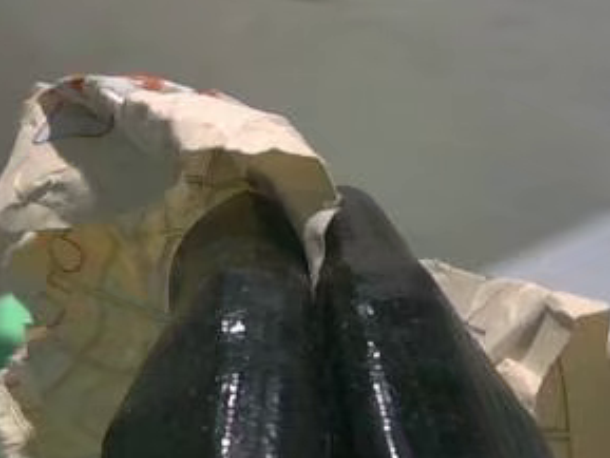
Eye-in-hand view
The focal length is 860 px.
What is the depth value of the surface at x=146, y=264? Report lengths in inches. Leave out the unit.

4.5

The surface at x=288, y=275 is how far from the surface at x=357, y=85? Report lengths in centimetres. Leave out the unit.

77.9

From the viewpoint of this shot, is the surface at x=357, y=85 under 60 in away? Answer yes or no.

Yes.

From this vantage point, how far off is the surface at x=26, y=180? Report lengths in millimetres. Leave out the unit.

114

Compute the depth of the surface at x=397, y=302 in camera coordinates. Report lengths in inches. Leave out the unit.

2.8

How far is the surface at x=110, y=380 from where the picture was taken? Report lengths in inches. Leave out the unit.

4.8

